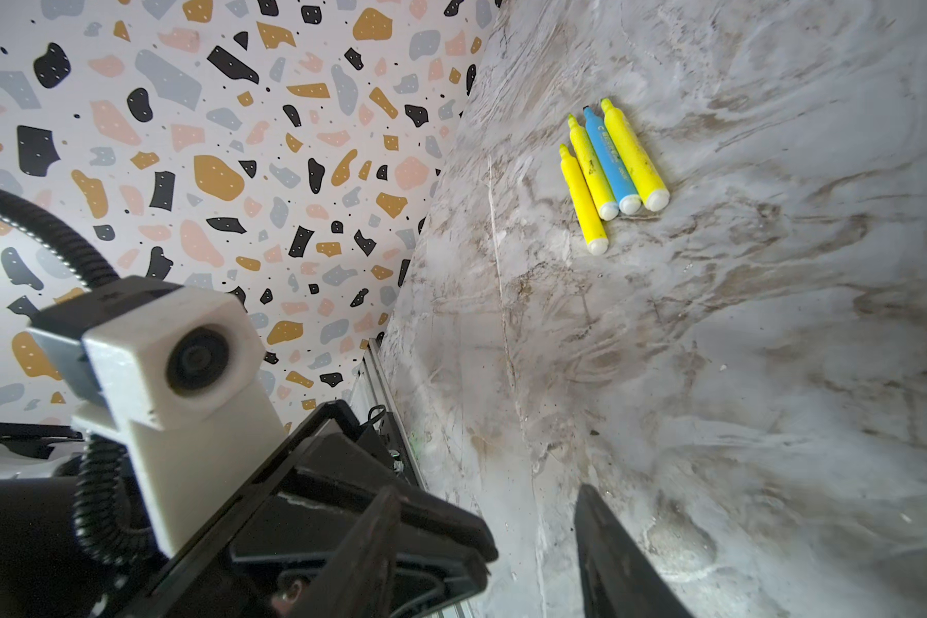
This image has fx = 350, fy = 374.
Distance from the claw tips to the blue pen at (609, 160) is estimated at 24.9 cm.
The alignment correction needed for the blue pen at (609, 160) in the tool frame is 9.7 cm to the right and 6.1 cm up.
